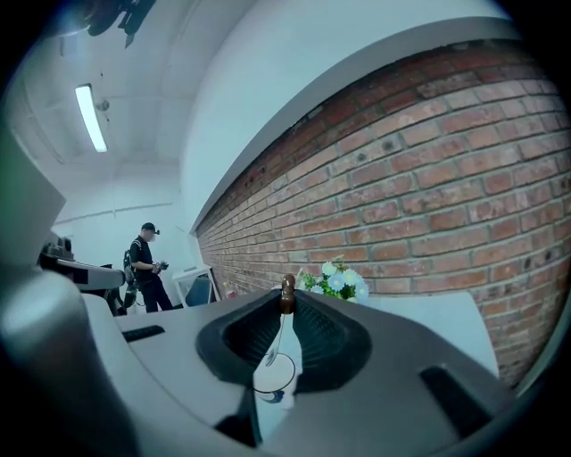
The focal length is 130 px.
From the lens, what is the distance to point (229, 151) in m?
0.608

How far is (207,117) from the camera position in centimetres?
83.8

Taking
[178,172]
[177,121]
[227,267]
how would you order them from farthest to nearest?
[178,172] > [177,121] > [227,267]

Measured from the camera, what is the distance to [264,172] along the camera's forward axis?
0.663 m

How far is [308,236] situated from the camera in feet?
1.762

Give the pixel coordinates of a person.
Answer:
(147, 268)

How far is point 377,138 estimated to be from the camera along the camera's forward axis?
0.302 meters

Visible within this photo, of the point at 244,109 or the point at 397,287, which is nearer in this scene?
the point at 397,287

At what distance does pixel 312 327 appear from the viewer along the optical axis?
70mm

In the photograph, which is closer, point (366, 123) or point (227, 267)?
point (366, 123)

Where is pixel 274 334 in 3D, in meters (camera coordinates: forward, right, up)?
(0.081, -0.008, -0.078)

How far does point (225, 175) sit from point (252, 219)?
0.992 feet

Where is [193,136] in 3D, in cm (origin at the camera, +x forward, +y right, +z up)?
(123.6, -110.4, 106.9)

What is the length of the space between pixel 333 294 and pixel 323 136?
0.495 m

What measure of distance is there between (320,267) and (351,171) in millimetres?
367

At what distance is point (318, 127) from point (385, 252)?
1.560 ft

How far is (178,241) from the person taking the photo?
2281mm

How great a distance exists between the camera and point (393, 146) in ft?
0.917
